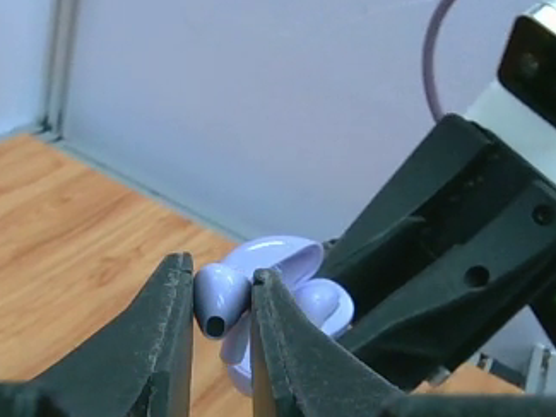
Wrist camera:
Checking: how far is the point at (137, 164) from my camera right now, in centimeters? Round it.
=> roughly 96 centimeters
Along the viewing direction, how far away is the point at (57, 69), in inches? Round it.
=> roughly 37 inches
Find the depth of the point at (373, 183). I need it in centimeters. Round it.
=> roughly 82 centimeters
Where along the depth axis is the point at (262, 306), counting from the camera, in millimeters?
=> roughly 115 millimeters
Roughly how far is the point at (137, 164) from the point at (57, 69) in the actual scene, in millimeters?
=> roughly 180 millimeters
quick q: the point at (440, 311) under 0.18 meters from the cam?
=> no
